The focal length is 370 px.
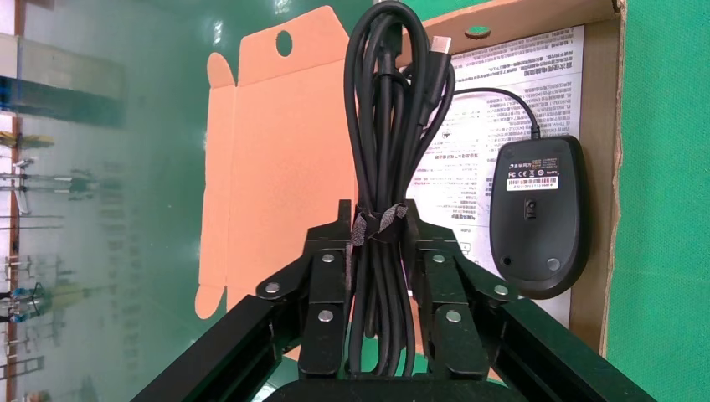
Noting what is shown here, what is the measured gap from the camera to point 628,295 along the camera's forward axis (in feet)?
0.71

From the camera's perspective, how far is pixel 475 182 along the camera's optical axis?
272 millimetres

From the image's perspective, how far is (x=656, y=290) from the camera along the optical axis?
0.21 m

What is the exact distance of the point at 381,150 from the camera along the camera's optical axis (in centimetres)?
14.3

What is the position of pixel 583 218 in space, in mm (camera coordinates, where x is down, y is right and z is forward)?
(7, 129, 205)

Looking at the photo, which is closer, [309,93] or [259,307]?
[259,307]

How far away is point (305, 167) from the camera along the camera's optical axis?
33.4 cm

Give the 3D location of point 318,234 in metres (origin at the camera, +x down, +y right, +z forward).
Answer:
(0.011, -0.014, 0.139)

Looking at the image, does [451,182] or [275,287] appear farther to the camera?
[451,182]

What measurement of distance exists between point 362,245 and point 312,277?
0.138ft

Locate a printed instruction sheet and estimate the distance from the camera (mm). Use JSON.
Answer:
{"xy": [486, 109], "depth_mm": 268}

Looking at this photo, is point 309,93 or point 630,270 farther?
point 309,93

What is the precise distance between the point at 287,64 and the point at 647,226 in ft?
1.04

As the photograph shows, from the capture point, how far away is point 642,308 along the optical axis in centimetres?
21.3

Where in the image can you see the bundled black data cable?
[389, 125]

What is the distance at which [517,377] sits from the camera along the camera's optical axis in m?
0.10

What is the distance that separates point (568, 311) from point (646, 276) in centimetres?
4.8

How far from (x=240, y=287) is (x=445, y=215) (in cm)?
24.0

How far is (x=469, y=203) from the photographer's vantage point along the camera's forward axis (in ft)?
0.90
